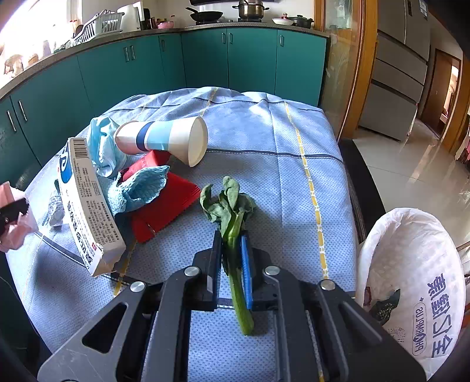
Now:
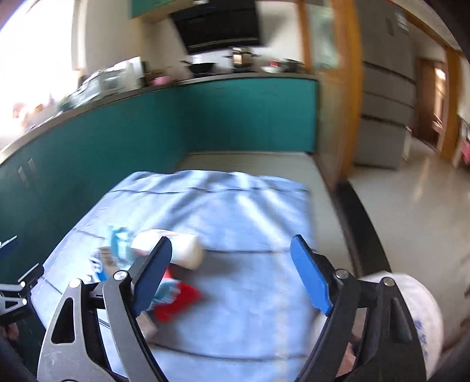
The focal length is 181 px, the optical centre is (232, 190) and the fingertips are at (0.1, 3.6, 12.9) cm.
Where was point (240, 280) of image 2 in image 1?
[256, 181]
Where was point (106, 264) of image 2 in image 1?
[76, 155]
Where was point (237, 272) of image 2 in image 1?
[252, 172]
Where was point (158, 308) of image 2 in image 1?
[136, 214]
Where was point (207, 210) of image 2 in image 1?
[212, 116]
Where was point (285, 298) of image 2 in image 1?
[318, 207]
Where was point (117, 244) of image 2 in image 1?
[98, 143]
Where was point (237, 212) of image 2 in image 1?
[249, 118]
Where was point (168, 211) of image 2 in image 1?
[166, 116]
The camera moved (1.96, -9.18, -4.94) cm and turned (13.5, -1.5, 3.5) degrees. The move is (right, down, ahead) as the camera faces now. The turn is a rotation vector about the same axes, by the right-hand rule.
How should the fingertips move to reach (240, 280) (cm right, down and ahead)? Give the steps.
Same point in image 1: (256, 181)
Lens distortion: too large to triangulate
Estimated depth: about 22.6 cm
Right of the camera: about 1.0 cm
Down from the camera: about 12.3 cm
From the fingertips = (right, down, depth) - fingertips = (1.0, 12.3, 22.6) - (0.1, 3.6, 12.9) = (0.9, 8.7, 9.7) cm
Between the fingers? no
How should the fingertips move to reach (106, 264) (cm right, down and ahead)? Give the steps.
Same point in image 1: (76, 155)
Lens distortion: too large to triangulate
Estimated depth: about 17.7 cm
Right of the camera: about -16.3 cm
Down from the camera: about 9.6 cm
From the fingertips = (right, down, depth) - fingertips = (-16.3, 9.6, 17.7) - (0.1, 3.6, 12.9) = (-16.4, 6.0, 4.8) cm
Between the fingers? no
